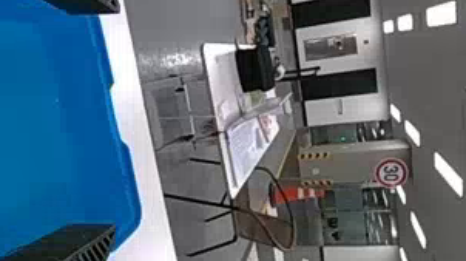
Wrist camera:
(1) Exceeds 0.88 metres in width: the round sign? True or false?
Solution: false
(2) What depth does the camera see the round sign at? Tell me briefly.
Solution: The round sign sits 4.80 metres from the camera.
